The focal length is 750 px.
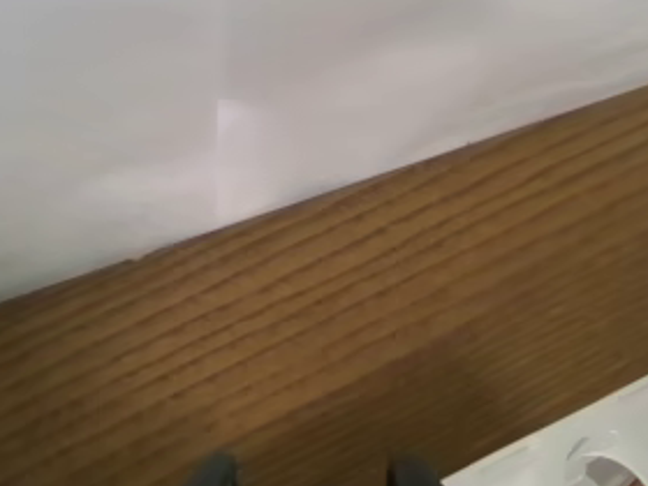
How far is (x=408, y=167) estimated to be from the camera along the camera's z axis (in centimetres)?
31.7

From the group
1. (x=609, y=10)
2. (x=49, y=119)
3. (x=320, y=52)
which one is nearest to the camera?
(x=49, y=119)

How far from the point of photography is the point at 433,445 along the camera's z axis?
23.5 centimetres

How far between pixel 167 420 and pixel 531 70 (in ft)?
0.665

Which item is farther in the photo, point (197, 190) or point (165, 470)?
point (197, 190)

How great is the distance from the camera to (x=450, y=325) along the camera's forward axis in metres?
0.267

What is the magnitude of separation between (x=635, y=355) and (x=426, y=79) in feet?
0.407

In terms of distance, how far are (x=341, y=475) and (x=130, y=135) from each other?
122mm

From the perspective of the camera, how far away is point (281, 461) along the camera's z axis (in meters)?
0.227

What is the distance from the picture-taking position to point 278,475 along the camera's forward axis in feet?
0.734

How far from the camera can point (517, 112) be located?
33.0 centimetres

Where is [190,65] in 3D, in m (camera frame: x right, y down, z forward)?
(-0.041, -0.054, 0.226)

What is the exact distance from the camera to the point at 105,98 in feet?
0.718

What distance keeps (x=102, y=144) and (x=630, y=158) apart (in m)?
0.229

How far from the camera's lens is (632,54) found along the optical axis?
34.4 centimetres

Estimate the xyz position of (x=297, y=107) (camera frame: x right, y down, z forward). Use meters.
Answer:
(-0.009, -0.047, 0.260)

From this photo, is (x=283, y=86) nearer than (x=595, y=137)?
Yes

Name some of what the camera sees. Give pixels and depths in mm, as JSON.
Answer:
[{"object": "white wall", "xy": [163, 15], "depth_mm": 208}]
